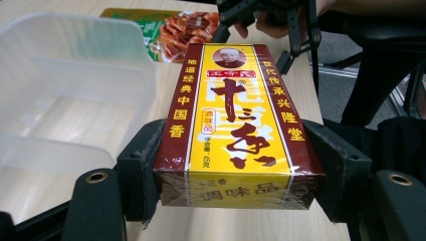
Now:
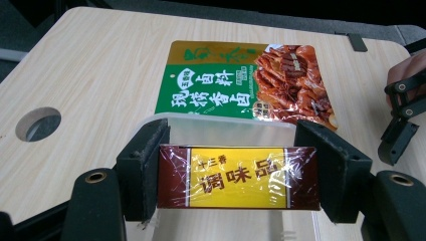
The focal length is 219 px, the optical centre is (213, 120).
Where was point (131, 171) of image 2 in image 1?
on the gripper
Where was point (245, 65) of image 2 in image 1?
[155, 21]
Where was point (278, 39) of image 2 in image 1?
[194, 9]
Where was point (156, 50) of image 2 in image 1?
[90, 13]
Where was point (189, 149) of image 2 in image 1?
moved
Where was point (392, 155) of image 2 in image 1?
moved
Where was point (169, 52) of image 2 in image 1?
[100, 14]
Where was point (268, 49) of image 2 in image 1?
[181, 14]
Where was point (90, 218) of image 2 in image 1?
on the gripper
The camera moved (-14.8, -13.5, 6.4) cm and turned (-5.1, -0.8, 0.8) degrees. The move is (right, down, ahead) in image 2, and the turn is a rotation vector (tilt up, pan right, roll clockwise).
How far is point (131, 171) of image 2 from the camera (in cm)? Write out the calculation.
Match in image 1: it moves with the camera, so can't triangulate
Depth by eye ≈ 6.6 cm
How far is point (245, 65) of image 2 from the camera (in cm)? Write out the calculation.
Match in image 1: (155, 21)
Lens distortion: small
With the camera's turn undone = (155, 21) rotated by (5.1, 0.8, -0.8) degrees = (154, -2)
Parallax in x = 154 - 245 = -91 px
Pixels from centre = 154 - 213 = -59 px
Depth = (focal length · move right - pixels from centre · move ahead) / parallax = (219 · (-14.8) - (-59) · 6.4) / (-91) = (-3241.2 - (-377.6)) / (-91) = -2863.6 / (-91) = 31.5 cm
